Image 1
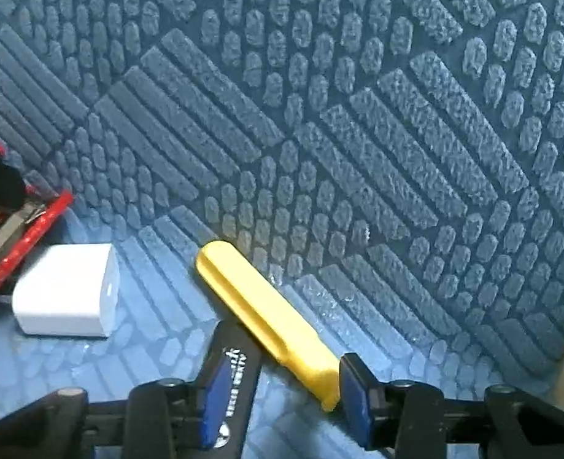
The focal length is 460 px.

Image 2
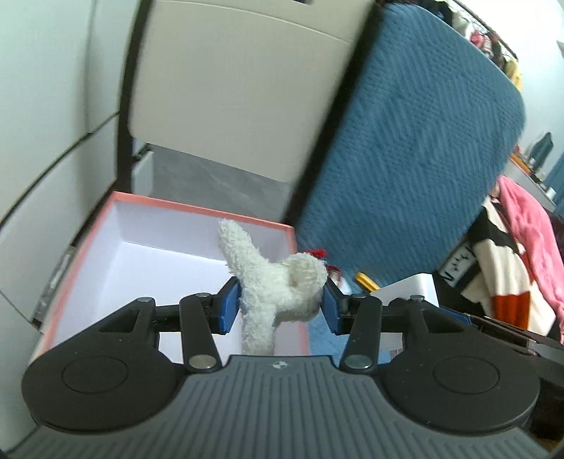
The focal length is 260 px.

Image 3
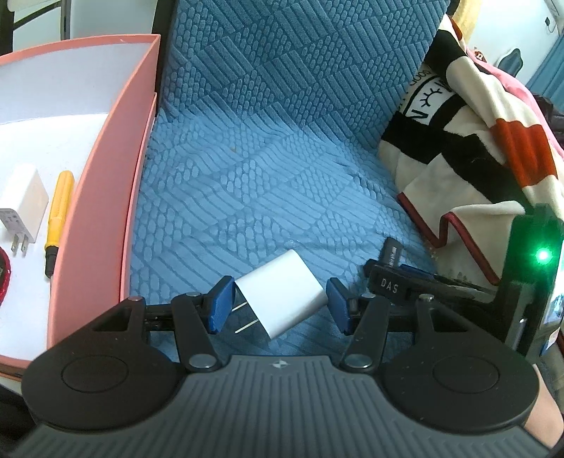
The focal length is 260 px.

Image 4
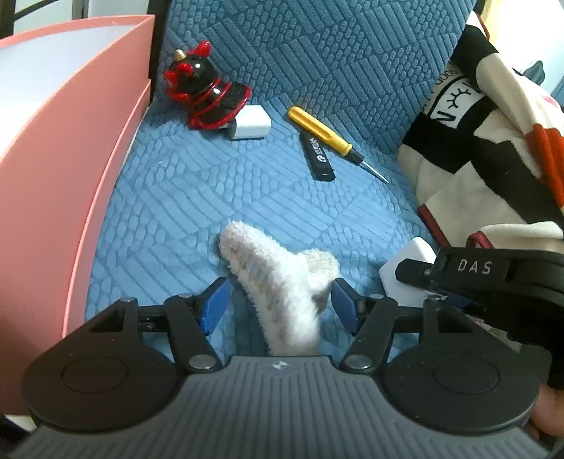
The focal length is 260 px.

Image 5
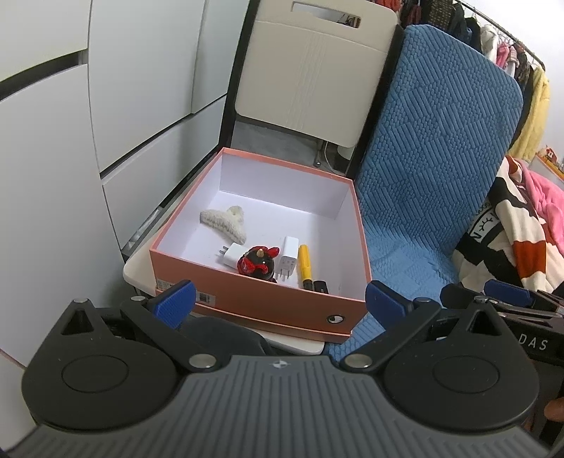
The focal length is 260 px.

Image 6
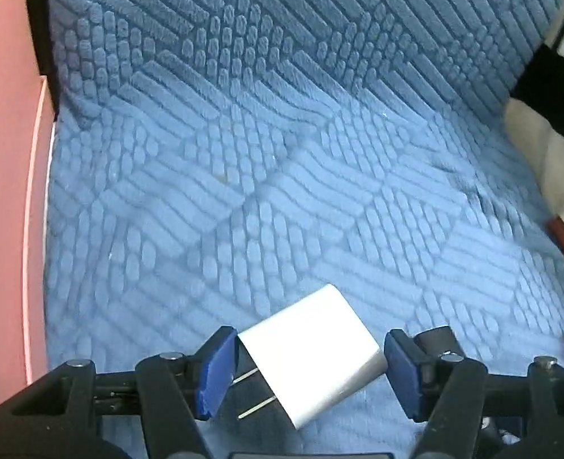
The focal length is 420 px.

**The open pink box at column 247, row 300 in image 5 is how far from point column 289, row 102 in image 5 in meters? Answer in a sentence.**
Point column 289, row 102 in image 5 and the open pink box at column 247, row 300 in image 5 are 0.449 m apart.

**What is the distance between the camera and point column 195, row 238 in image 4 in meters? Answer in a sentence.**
In camera coordinates, point column 195, row 238 in image 4 has a depth of 0.203 m.

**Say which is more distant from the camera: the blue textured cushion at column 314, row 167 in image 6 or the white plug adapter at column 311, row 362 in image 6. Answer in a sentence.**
Of the blue textured cushion at column 314, row 167 in image 6 and the white plug adapter at column 311, row 362 in image 6, the more remote from the camera is the blue textured cushion.

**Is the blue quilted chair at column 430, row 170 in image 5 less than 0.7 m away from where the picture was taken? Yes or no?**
Yes.

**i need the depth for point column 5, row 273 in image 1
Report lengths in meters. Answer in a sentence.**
The image puts point column 5, row 273 in image 1 at a depth of 0.167 m.

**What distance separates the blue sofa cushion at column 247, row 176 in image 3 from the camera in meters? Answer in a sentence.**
Looking through the camera, the blue sofa cushion at column 247, row 176 in image 3 is about 0.306 m away.

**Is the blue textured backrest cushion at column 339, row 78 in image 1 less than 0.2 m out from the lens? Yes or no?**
Yes.

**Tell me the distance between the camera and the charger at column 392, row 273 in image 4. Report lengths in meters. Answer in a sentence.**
The camera is separated from the charger at column 392, row 273 in image 4 by 0.195 m.

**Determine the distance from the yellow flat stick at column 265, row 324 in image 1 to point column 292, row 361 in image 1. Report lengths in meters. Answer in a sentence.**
In the real scene, the yellow flat stick at column 265, row 324 in image 1 and point column 292, row 361 in image 1 are separated by 0.018 m, point to point.

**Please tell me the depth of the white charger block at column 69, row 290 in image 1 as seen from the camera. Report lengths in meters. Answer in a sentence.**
The estimated depth of the white charger block at column 69, row 290 in image 1 from the camera is 0.173 m.

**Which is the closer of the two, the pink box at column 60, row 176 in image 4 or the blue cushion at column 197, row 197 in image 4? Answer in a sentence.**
Of the blue cushion at column 197, row 197 in image 4 and the pink box at column 60, row 176 in image 4, the one nearer the lens is the pink box.

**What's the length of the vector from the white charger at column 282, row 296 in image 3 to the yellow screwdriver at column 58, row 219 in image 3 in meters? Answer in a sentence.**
Taking depth into account, the white charger at column 282, row 296 in image 3 and the yellow screwdriver at column 58, row 219 in image 3 are 0.208 m apart.

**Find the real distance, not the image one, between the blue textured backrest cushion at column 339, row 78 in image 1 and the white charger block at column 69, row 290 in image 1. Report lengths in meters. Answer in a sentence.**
Measured in 3D, the distance from the blue textured backrest cushion at column 339, row 78 in image 1 to the white charger block at column 69, row 290 in image 1 is 0.133 m.

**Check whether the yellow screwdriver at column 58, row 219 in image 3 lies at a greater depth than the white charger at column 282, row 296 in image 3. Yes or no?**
Yes.

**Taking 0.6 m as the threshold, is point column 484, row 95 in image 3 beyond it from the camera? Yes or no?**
No.

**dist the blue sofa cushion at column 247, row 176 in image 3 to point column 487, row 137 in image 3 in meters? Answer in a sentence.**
The actual distance between the blue sofa cushion at column 247, row 176 in image 3 and point column 487, row 137 in image 3 is close to 0.325 m.

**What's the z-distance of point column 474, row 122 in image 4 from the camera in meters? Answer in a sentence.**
Along the camera's viewing axis, point column 474, row 122 in image 4 is 0.266 m out.

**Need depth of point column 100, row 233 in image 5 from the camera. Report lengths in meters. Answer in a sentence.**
Point column 100, row 233 in image 5 has a depth from the camera of 0.464 m.

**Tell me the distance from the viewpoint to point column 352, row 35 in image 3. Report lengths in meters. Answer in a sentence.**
The camera depth at point column 352, row 35 in image 3 is 0.293 m.

